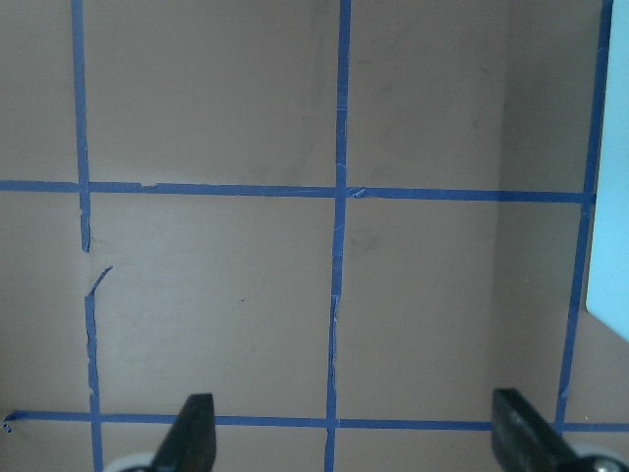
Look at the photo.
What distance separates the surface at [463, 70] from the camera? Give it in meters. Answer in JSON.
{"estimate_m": 0.420}
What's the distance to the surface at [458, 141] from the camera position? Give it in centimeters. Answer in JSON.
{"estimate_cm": 43.0}
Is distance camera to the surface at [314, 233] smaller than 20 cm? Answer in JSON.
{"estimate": false}
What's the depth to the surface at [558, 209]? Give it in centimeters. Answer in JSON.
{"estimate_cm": 44.1}
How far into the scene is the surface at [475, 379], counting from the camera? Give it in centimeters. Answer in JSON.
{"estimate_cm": 46.9}
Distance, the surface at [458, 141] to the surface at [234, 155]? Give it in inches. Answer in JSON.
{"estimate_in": 8.3}
